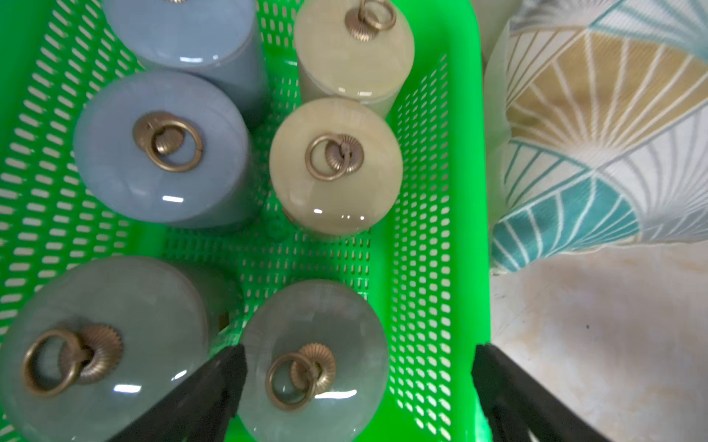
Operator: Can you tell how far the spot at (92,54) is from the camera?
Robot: ~15.2cm
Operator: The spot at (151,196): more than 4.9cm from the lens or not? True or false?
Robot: True
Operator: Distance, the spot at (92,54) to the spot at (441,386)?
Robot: ~28.5cm
